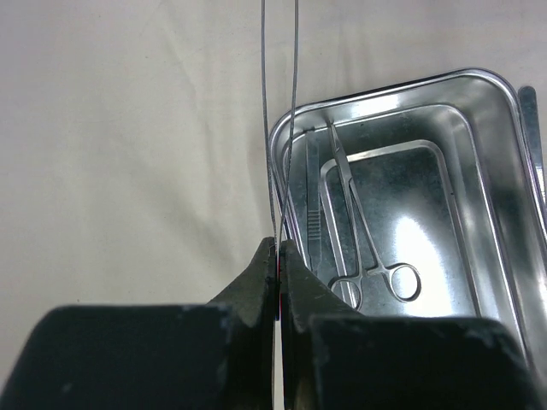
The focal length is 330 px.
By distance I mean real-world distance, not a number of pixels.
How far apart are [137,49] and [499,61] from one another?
0.916 feet

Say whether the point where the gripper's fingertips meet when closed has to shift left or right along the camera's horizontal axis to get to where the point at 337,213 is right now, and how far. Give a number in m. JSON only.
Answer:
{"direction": "right", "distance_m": 0.043}

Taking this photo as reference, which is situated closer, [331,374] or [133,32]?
[331,374]

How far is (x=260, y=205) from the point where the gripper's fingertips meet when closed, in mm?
106

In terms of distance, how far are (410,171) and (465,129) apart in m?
0.051

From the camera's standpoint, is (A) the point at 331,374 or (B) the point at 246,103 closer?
(A) the point at 331,374

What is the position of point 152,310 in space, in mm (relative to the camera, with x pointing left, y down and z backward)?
(13, 11, -35)

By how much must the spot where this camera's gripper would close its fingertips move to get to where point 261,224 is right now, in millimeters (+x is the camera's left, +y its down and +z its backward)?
(13, -5, -103)

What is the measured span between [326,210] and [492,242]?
12.3 cm

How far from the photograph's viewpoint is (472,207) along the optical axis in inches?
9.62

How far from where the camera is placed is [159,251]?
0.254 meters

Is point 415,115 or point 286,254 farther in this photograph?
point 415,115

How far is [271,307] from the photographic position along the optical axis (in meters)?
0.080

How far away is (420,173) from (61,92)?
0.287 metres

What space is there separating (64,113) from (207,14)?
0.138 m

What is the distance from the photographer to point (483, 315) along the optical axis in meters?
0.241

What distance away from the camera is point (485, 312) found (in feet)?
0.789

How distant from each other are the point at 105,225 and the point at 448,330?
0.888ft

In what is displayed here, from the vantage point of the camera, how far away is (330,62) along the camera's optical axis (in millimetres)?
254

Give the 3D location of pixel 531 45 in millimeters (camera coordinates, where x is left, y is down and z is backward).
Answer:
(-190, -120, -247)

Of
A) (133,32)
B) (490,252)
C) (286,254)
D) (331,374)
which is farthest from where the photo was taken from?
(133,32)

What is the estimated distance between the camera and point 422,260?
0.244 m

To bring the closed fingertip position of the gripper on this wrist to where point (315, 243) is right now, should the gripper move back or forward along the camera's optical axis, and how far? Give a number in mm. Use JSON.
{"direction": "forward", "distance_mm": 100}

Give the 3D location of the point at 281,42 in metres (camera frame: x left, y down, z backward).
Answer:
(-0.003, -0.127, -0.257)

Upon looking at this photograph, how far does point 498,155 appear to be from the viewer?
24.4 centimetres

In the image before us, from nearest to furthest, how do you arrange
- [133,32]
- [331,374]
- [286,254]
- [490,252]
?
[331,374] → [286,254] → [490,252] → [133,32]

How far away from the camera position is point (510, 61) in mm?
248
